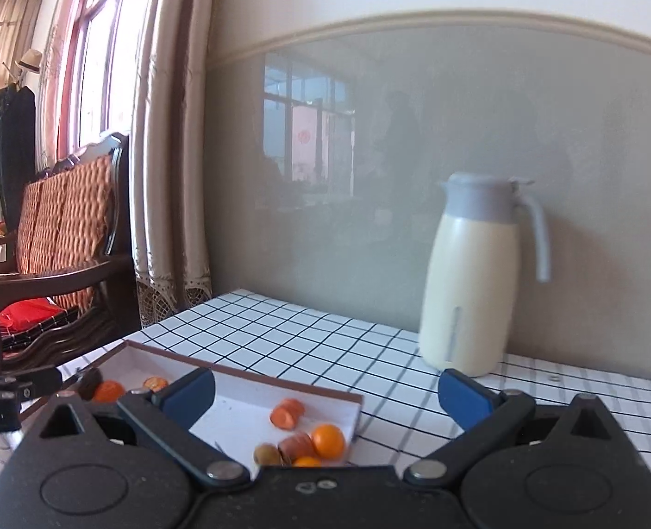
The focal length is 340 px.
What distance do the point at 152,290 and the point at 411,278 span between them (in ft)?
1.913

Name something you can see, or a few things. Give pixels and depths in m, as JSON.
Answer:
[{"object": "kiwi", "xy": [267, 453], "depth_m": 0.280}, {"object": "grey lid", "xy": [480, 199], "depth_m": 0.401}, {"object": "tray", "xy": [244, 374], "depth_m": 0.380}]

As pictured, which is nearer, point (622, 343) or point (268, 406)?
point (268, 406)

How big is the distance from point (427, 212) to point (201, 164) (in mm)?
507

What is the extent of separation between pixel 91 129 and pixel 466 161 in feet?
5.966

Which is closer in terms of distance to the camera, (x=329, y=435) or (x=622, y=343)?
(x=329, y=435)

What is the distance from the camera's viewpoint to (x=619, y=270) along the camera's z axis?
0.402 metres

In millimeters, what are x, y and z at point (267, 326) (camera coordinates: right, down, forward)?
(-103, 110, 605)

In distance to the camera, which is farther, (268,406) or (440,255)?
(440,255)

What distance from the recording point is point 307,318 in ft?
2.093

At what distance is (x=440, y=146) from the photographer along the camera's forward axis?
52.7 cm

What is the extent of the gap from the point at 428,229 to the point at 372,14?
430 mm

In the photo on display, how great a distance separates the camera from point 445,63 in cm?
48.7

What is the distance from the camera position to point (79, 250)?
2.883 feet

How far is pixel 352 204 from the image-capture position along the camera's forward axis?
630 millimetres

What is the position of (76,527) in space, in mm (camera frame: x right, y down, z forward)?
(-39, 39, 30)

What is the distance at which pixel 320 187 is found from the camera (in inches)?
25.91

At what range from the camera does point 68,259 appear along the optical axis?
0.931 meters
